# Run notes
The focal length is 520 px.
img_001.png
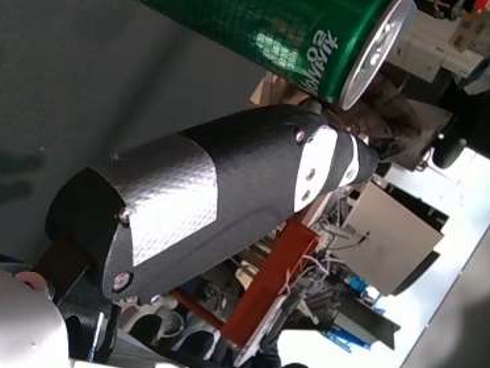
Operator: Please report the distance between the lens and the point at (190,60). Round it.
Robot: About 38 cm.
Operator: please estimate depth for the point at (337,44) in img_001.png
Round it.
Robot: About 19 cm.
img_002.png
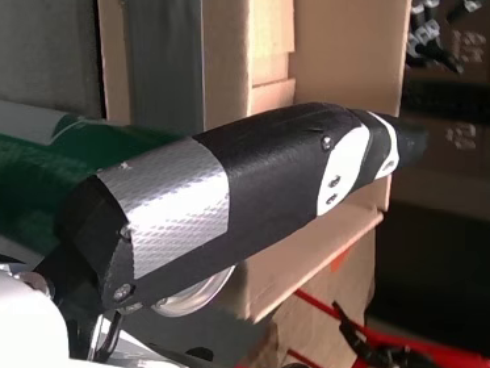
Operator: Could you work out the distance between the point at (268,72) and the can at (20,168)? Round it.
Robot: About 26 cm.
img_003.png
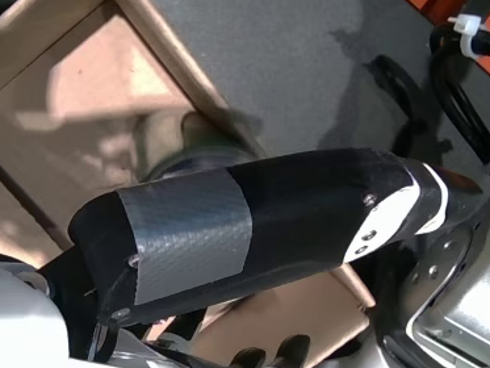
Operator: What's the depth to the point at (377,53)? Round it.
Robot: About 31 cm.
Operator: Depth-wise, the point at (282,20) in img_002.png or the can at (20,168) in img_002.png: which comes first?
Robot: The can at (20,168) in img_002.png.
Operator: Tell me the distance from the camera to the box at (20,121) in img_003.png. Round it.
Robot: About 28 cm.
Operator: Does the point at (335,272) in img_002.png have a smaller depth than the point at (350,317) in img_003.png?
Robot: Nope.
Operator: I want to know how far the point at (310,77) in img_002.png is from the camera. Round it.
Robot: About 41 cm.
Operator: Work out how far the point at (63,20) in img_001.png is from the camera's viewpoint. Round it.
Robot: About 23 cm.
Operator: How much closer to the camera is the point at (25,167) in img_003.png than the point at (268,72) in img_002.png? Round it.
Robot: 11 cm.
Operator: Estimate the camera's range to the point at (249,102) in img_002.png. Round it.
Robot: About 22 cm.
